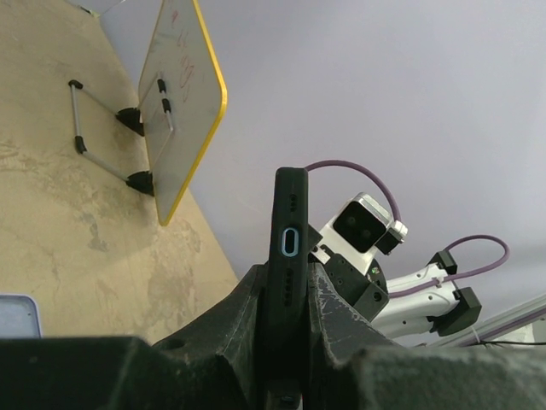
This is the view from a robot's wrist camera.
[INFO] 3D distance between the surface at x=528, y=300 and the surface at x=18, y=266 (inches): 36.3
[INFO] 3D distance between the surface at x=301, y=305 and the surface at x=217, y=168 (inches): 30.5
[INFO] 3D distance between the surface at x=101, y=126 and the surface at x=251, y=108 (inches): 12.4
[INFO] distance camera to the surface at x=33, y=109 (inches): 20.1
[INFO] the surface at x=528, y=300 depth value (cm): 76.5
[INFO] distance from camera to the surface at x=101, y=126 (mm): 634
